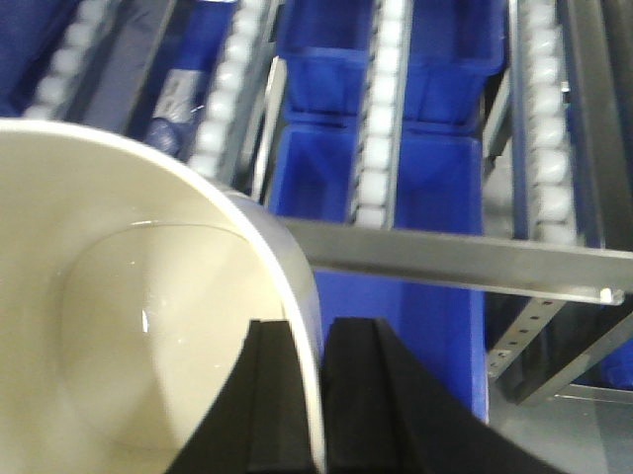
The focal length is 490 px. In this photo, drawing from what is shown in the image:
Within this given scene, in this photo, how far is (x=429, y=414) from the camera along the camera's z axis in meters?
0.077

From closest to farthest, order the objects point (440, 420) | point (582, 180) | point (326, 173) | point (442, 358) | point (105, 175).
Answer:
point (440, 420) → point (105, 175) → point (582, 180) → point (442, 358) → point (326, 173)

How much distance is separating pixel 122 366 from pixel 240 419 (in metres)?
0.112

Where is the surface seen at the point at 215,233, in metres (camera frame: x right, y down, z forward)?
(-0.035, 0.005, 0.171)

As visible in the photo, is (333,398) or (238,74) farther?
(238,74)

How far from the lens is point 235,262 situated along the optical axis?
0.564 feet

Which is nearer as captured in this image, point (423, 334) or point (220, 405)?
point (220, 405)

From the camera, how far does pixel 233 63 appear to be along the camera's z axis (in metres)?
0.482

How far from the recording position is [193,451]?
0.073 m

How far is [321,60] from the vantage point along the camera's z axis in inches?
32.19

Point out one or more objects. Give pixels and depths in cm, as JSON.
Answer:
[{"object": "white bin", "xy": [120, 297], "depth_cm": 17.5}]

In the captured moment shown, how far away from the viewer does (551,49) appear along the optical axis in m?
0.491

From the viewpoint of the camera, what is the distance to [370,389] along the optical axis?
3.46 inches

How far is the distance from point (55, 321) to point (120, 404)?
0.119 ft

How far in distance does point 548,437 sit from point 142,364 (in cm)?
106.4

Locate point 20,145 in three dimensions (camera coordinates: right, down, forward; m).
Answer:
(-0.067, -0.017, 0.113)

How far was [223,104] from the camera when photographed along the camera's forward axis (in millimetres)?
467

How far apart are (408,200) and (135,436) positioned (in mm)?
978
